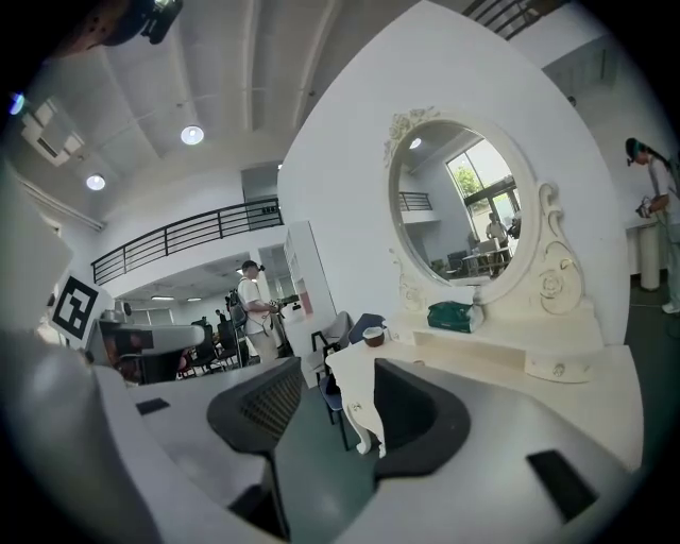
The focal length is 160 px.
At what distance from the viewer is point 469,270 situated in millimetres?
441

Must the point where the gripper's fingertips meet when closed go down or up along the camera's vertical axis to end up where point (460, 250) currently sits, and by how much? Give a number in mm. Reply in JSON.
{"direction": "up", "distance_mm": 147}

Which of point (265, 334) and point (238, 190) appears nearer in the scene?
point (265, 334)

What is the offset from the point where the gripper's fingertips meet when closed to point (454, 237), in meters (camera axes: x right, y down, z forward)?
(0.389, -0.191, 0.358)

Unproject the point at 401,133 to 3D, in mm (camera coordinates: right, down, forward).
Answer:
(217, -520, 438)

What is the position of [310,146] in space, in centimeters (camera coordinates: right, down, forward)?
(-26.5, -119.0, 119.0)

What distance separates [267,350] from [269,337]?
0.499ft

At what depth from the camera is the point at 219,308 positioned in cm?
451.2

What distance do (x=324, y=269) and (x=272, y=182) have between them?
12.695 ft

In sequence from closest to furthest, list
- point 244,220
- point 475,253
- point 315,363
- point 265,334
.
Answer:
point 475,253 → point 315,363 → point 265,334 → point 244,220

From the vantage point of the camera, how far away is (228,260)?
11.011 feet

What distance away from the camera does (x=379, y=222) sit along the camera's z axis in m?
0.748

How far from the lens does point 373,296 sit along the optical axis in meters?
1.004

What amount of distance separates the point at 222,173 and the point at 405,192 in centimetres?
517.9

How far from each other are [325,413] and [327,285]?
129.6cm

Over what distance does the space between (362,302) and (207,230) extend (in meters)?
4.129

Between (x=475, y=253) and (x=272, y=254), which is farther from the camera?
(x=272, y=254)

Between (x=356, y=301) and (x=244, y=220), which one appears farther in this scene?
(x=244, y=220)

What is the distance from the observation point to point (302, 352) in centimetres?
162.6

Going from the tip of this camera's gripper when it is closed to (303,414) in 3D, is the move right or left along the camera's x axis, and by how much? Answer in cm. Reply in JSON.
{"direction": "left", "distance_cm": 33.5}

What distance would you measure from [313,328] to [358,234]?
1182 mm

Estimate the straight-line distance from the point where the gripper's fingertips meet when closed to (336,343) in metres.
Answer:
1.256

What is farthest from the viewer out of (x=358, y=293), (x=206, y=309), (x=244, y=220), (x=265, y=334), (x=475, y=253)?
(x=206, y=309)

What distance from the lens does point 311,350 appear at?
165.6 cm

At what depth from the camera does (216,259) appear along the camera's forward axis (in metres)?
3.099

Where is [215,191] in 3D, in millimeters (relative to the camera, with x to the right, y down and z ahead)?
(-3307, -2295, 3304)

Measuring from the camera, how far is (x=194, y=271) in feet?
10.215
